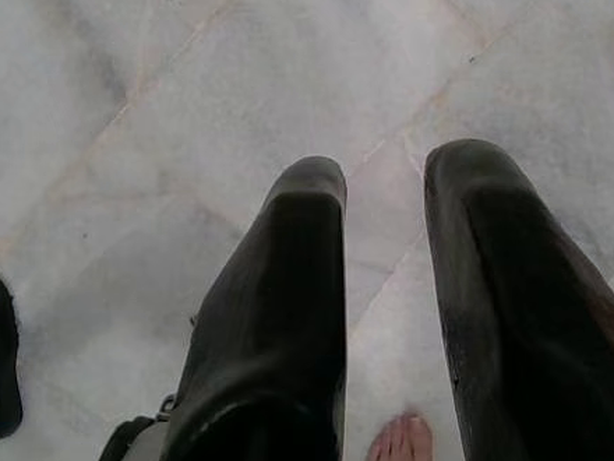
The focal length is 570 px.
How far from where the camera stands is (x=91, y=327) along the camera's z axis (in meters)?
0.688

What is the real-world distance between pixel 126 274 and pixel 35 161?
175 mm

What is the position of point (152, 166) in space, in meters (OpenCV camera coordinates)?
(-0.186, -0.077, 0.681)

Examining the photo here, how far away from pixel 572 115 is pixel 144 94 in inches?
21.01

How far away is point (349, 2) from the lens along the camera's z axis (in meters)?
0.681

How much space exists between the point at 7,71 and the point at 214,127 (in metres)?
0.258

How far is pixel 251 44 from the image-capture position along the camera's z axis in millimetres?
679

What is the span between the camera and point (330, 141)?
0.690 meters

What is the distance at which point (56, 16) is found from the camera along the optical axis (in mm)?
672

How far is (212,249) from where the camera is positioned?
2.247 feet

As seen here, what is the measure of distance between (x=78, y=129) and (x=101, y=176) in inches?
2.50

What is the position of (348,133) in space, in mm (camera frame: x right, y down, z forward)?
(50, -120, 691)

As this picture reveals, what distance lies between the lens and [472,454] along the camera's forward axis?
0.091 m

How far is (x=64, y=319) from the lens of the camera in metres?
0.688

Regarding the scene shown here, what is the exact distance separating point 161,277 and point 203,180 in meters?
0.126

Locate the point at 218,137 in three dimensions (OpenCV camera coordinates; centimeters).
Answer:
(-10.8, -11.3, 68.1)

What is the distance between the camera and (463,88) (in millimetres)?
694

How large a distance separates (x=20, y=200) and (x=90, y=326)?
0.172 m
